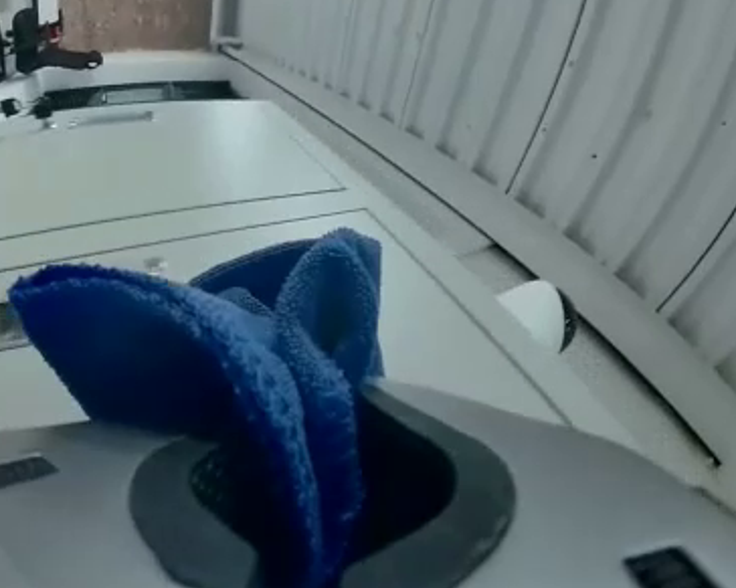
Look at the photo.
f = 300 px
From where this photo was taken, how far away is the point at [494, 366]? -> 160 millimeters
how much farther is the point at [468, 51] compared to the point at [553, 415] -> 942 millimeters
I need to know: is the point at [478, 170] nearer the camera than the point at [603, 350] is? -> no
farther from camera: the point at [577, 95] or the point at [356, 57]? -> the point at [356, 57]
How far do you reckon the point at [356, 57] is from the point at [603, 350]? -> 2087 millimeters
